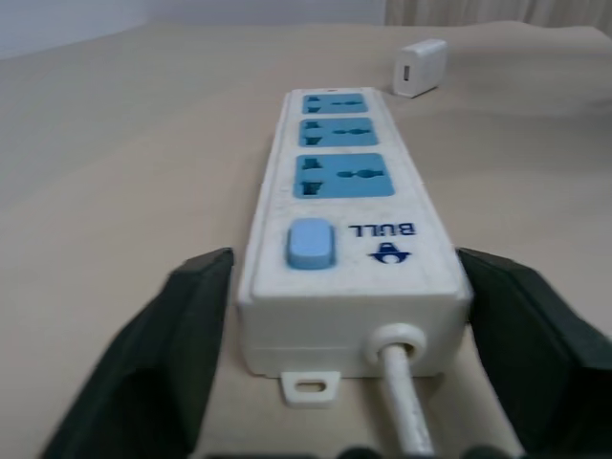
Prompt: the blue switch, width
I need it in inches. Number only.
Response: 0.5

